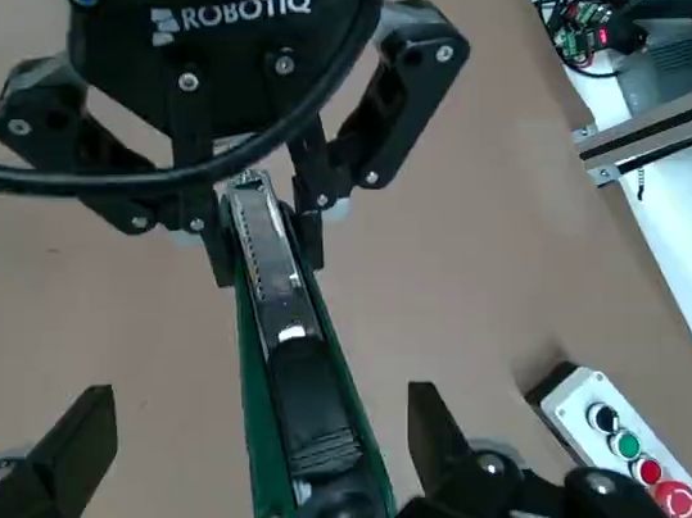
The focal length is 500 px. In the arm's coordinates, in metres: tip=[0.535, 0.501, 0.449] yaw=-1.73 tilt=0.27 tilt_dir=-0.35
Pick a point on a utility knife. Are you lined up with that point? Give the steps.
Utility knife: at (289, 377)
Where the gripper would land: (265, 386)
Error right in the picture ≈ 0.006 m
Error up in the picture ≈ 0.008 m
Picture right, in the arm's axes = (cos(yaw), sin(yaw)) = (cos(-1.73), sin(-1.73)) = (-0.159, -0.987)
Picture up, in the arm's axes = (-sin(yaw), cos(yaw)) = (0.987, -0.159)
Move = error right × picture right + error up × picture up = 0.006 × (-0.159, -0.987) + 0.008 × (0.987, -0.159) = (0.007, -0.007) m
Target = tip + move = (0.535, 0.501) + (0.007, -0.007) = (0.542, 0.494) m
Distance to move = √(0.007² + (-0.007)²) = 0.010 m
Lined up (within 0.02 m)? 0.010 < 0.02, so yes
